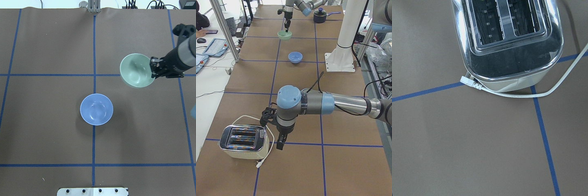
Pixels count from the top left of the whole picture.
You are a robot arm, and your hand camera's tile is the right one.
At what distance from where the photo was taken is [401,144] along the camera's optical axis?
18.64 inches

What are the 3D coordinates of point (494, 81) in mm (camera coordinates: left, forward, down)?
(-6, 279, -24)

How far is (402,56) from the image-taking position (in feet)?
1.62

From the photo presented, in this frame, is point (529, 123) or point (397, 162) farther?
point (397, 162)

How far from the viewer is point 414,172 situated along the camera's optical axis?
1.521 ft

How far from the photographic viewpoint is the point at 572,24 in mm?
444

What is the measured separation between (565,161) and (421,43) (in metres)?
0.45

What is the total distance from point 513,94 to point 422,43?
26.7cm

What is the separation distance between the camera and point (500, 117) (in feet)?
1.47

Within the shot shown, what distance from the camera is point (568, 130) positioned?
1.401 feet

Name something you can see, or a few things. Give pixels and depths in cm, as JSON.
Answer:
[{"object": "chrome toaster", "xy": [506, 40], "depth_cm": 27.5}]

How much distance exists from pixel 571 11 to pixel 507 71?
292 mm

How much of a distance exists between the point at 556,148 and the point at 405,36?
0.47 metres

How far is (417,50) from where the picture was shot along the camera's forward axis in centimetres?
48.8

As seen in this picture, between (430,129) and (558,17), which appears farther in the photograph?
(430,129)

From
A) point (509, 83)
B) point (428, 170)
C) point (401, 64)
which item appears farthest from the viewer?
point (401, 64)

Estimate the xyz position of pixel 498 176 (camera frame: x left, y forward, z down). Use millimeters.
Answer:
(-20, 438, 182)

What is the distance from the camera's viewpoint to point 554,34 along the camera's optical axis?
0.27 metres
